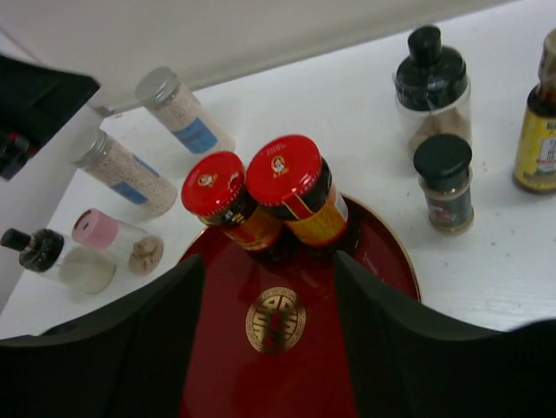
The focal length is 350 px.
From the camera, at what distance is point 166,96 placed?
17.06 inches

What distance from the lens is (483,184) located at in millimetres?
342

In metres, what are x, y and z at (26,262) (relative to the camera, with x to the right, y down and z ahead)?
(-0.327, 0.069, 0.453)

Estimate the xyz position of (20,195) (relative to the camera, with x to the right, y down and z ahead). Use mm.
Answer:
(-533, -27, 723)

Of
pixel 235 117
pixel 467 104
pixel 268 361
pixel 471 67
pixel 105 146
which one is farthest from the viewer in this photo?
pixel 235 117

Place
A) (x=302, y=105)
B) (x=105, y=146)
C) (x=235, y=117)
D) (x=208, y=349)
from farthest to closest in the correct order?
1. (x=235, y=117)
2. (x=302, y=105)
3. (x=105, y=146)
4. (x=208, y=349)

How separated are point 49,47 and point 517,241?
2.874 feet

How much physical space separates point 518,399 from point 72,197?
0.81 m

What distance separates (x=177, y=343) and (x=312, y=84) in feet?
1.60

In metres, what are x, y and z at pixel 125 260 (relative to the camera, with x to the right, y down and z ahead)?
(-0.205, 0.069, 0.472)

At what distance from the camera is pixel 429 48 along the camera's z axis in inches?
10.84

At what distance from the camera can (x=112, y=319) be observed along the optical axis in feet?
0.26

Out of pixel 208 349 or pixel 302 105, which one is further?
pixel 302 105

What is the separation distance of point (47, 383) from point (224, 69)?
69.8cm

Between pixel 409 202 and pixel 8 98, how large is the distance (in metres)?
0.36

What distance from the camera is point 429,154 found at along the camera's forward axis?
0.27 meters

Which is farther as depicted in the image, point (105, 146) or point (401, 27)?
point (401, 27)

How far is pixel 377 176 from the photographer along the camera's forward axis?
40.2 cm

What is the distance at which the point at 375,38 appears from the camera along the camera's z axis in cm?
53.4

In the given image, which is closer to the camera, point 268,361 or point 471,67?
point 268,361

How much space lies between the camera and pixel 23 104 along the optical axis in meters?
0.26

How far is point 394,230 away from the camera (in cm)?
36.1

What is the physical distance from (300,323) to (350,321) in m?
0.25
